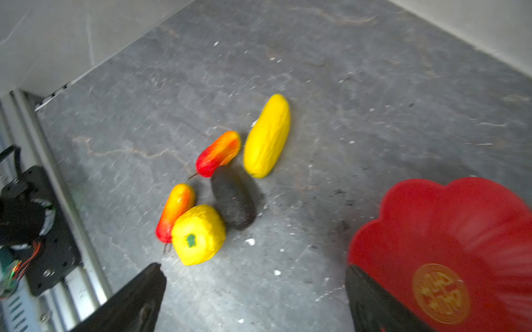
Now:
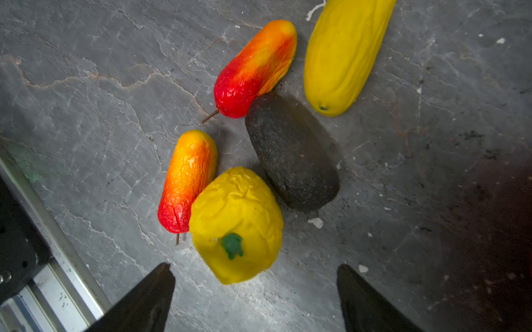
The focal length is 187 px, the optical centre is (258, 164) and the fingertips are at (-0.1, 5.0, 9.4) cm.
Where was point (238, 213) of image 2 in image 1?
[195, 223]
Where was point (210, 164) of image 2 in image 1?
[190, 202]
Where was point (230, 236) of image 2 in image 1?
[190, 235]
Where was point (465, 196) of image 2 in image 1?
[337, 227]
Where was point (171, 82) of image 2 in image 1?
[174, 155]
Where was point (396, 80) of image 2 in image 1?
[298, 159]
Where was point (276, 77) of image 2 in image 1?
[230, 157]
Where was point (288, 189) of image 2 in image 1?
[226, 216]
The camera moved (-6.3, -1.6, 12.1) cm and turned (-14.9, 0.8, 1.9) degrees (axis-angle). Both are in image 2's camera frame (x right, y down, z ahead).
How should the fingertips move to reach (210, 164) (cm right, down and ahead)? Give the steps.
In image 1: (190, 202)
Lens distortion: small
Corrected for the turn = (190, 202) rotated by (14.9, -0.8, -1.9) degrees = (189, 155)
Parallax in x = 189 - 210 = -21 px
Pixels from centre = 189 - 258 = -69 px
Depth = (focal length * move right - pixels from centre * move ahead) / parallax = (187 * (-6.3) - (-69) * 12.1) / (-21) = (-1178.1 - (-834.9)) / (-21) = -343.2 / (-21) = 16.3 cm
Right of the camera = (x - centre x) * depth / focal length = (210 - 258) * 16.3 / 187 = -4.2 cm
Down from the camera = (y - centre y) * depth / focal length = (164 - 164) * 16.3 / 187 = 0.0 cm
Offset = (right, down, depth) - fingertips = (-4.2, 0.0, 16.3) - (-0.1, 5.0, 9.4) = (-4.1, -5.0, 6.9) cm
Is that point where the fingertips would close? no
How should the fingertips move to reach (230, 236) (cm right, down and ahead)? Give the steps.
In image 1: (190, 235)
Lens distortion: small
Corrected for the turn = (190, 235) rotated by (14.9, -0.8, -1.9) degrees = (193, 186)
Parallax in y = 186 - 236 = -50 px
Pixels from centre = 186 - 164 = 22 px
Depth = (focal length * move down - pixels from centre * move ahead) / parallax = (187 * (-1.6) - 22 * 12.1) / (-50) = (-299.2 - 266.2) / (-50) = -565.4 / (-50) = 11.3 cm
Right of the camera: about -1.6 cm
Down from the camera: about 4.1 cm
Offset = (right, down, depth) - fingertips = (-1.6, 4.1, 11.3) - (-0.1, 5.0, 9.4) = (-1.5, -0.9, 1.9) cm
Is that point where the fingertips would close? no
